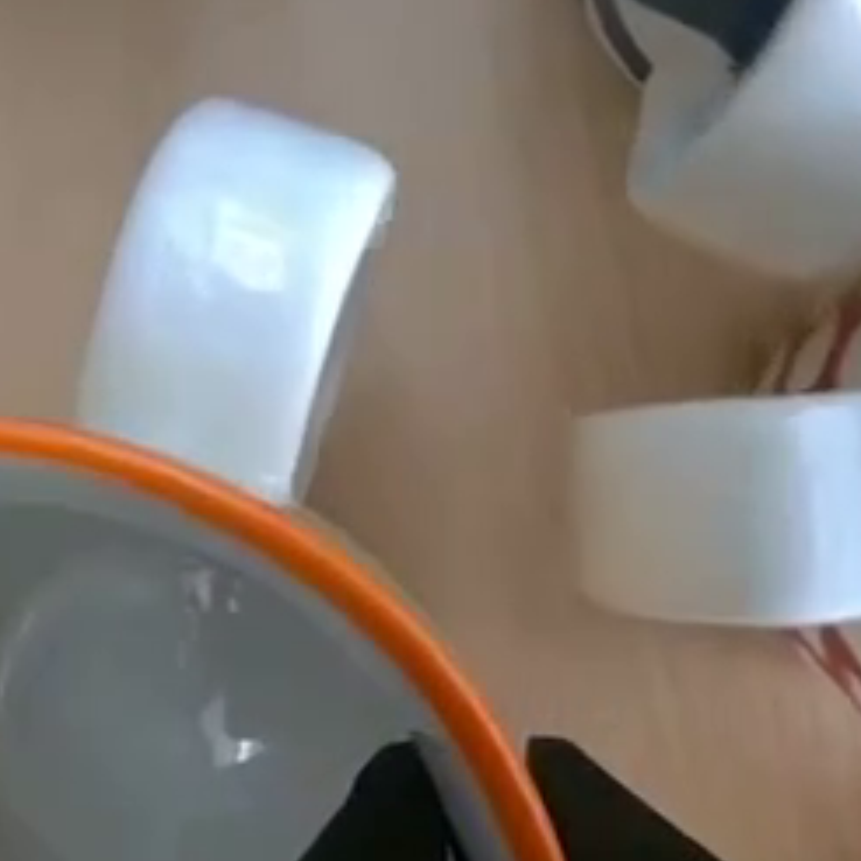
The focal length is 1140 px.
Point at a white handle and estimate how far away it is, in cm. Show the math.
Pixel: (246, 264)
Opposite edges: (115, 257), (345, 328)
Size in the image = sqrt((345 - 115)^2 + (328 - 257)^2) = 241 px
Physical size ≈ 2.0 cm
Distance from the camera = focal length * physical size / size in the image = 1140 * 2.0 / 241 = 9.5 cm
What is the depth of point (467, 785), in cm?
7.7
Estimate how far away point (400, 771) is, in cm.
9.6
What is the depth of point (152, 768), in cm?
17.2
